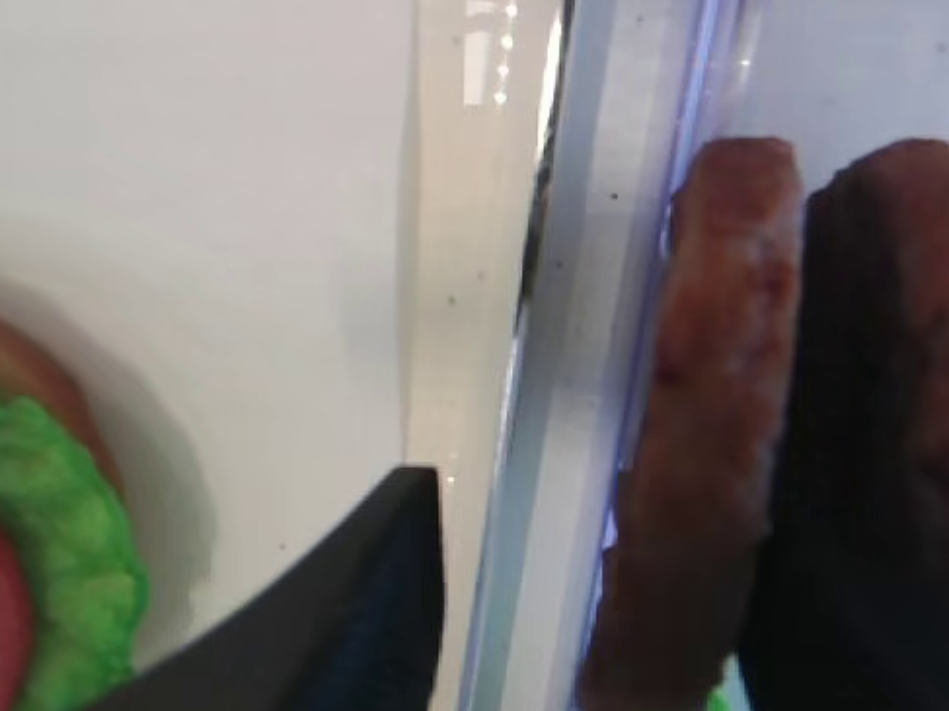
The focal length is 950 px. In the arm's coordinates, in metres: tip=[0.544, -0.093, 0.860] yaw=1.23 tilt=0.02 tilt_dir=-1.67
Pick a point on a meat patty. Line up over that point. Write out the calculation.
Meat patty: pixel (692, 501)
Where the gripper would land: (588, 528)
Offset right in the picture ≈ 0.011 m
Offset up in the picture ≈ 0.014 m
Picture right, in the arm's axes = (cos(yaw), sin(yaw)) = (cos(1.23), sin(1.23)) = (0.334, 0.942)
Picture up, in the arm's axes = (-sin(yaw), cos(yaw)) = (-0.942, 0.334)
Move = offset right · picture right + offset up · picture up = 0.011 · (0.334, 0.942) + 0.014 · (-0.942, 0.334) = (-0.010, 0.015) m
Target = tip + move = (0.544, -0.093) + (-0.010, 0.015) = (0.534, -0.078) m
Distance to move = √((-0.010)² + 0.015²) = 0.018 m
Already lined up (within 0.02 m)? 0.018 < 0.02, so yes
